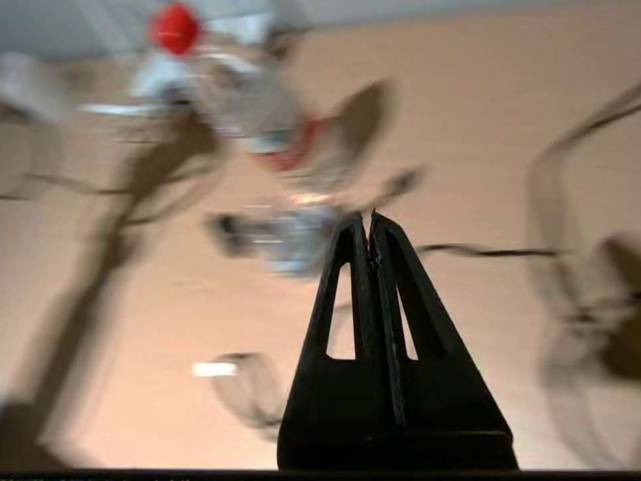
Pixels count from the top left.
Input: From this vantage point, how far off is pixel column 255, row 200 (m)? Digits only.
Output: 0.481
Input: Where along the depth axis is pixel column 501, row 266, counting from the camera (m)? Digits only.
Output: 0.332
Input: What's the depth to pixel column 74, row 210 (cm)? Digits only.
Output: 64.6
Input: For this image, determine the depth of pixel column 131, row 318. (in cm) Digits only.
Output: 51.0
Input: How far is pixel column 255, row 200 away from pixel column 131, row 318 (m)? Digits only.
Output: 0.204
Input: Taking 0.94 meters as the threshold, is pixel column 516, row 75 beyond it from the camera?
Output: nope
